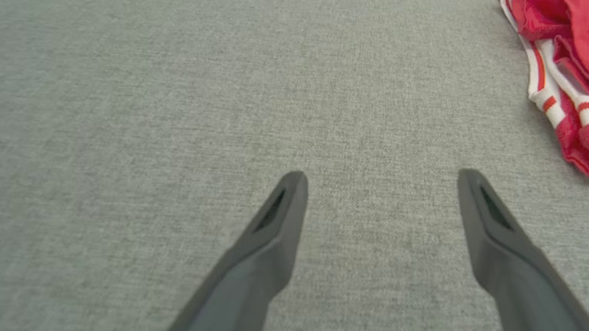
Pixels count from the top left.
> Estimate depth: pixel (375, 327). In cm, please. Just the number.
10.7
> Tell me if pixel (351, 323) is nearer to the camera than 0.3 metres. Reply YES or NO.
YES.
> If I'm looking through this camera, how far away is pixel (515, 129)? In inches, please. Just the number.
6.3
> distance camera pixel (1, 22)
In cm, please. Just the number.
23.0
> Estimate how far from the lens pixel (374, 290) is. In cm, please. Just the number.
11.4
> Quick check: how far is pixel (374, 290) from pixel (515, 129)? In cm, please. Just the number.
10.5
